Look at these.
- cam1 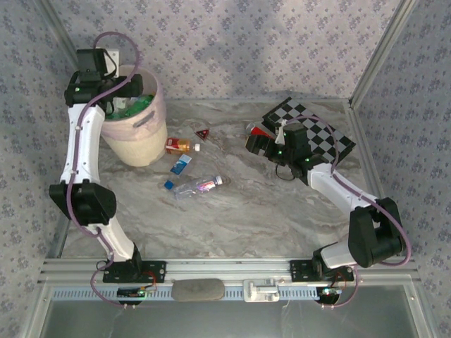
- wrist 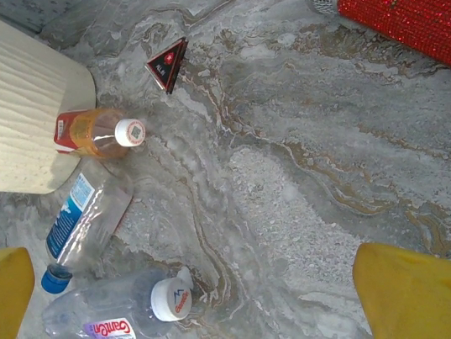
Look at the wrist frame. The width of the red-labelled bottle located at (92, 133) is 5.5cm.
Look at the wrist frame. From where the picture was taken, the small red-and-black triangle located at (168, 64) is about 38.0cm away.
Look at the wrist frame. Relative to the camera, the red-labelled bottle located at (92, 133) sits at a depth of 36.3cm.
